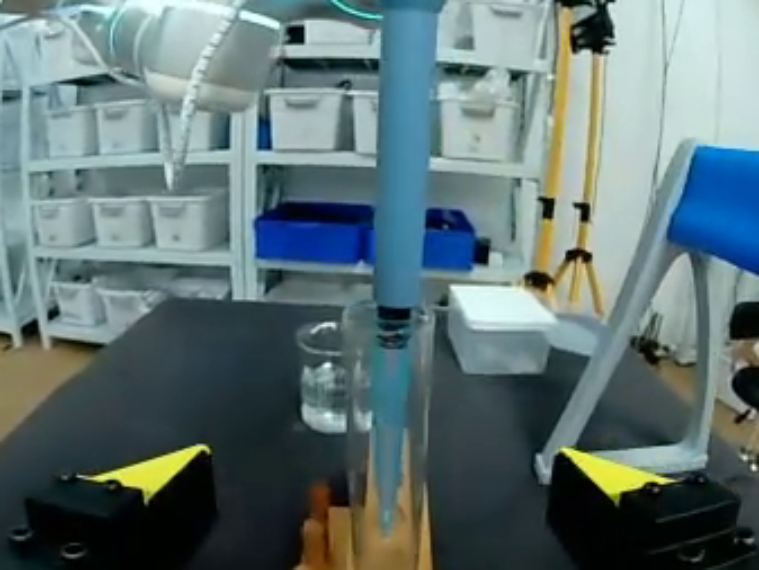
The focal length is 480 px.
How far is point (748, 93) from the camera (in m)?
2.072
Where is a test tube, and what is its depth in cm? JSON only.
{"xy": [388, 345], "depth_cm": 10.2}
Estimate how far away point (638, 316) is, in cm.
29.7
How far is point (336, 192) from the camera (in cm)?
232.8
